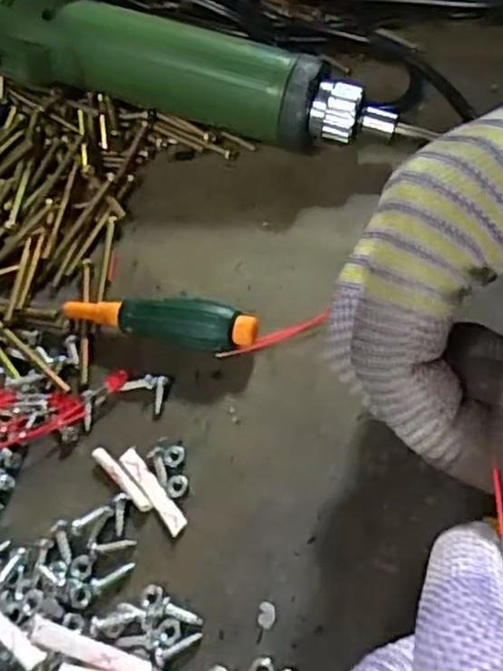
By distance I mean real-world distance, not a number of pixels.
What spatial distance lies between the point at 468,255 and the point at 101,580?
15.4cm

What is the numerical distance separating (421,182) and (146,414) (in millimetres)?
142

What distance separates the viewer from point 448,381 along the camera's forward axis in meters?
0.172

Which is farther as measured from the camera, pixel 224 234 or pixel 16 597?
pixel 224 234

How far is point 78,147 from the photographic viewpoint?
32.6 centimetres

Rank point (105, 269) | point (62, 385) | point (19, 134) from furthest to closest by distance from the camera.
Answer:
point (19, 134), point (105, 269), point (62, 385)

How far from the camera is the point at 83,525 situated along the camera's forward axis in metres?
0.245

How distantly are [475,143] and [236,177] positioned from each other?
170 millimetres

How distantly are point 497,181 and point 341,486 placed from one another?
119mm

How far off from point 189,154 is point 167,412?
12.9 cm

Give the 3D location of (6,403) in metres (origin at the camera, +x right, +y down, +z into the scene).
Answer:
(-0.088, 0.024, 0.268)

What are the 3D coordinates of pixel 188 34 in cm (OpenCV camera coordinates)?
(-2.8, -13.3, 30.5)

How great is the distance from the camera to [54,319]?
0.287 meters

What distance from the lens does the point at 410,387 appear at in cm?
16.8

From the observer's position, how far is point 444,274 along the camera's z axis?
0.535ft

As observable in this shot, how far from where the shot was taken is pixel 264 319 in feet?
0.911

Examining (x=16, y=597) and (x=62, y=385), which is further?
(x=62, y=385)

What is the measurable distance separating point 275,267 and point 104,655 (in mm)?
148

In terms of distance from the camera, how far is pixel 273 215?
30.6cm

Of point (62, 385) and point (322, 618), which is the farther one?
point (62, 385)

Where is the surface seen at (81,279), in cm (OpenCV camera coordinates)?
(-7.1, -2.4, 30.3)

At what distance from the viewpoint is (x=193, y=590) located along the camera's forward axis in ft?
0.761

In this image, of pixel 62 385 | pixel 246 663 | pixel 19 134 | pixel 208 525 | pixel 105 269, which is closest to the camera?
pixel 246 663
